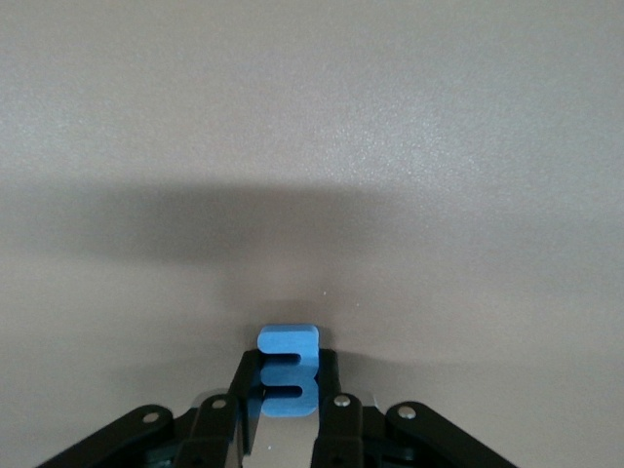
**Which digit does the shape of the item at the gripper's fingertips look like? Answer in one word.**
Three

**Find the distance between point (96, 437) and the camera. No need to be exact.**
100 millimetres

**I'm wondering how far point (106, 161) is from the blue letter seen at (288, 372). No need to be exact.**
107 millimetres

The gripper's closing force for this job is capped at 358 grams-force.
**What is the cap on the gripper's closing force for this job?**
The closing force is capped at 358 grams-force.

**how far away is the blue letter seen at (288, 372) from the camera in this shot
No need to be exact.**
141 millimetres

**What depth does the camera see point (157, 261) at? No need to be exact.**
150 millimetres

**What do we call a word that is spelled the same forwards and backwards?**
A word that reads the same in both directions is called a palindrome.

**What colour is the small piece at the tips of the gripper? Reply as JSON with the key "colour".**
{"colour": "blue"}

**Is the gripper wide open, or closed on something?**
Closed on something

